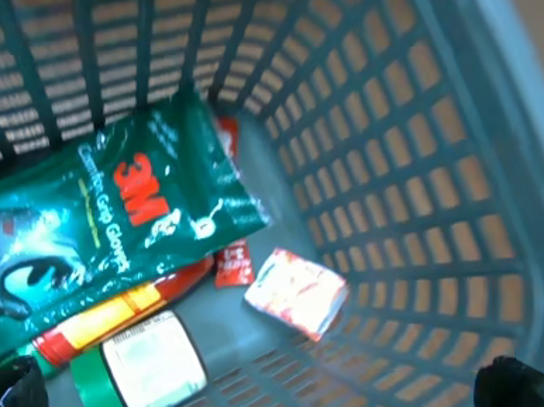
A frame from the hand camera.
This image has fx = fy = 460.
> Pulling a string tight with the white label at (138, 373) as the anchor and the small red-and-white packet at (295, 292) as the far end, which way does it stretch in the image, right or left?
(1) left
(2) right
2
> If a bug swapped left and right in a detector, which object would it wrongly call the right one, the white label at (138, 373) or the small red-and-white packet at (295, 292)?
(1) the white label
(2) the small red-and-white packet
1
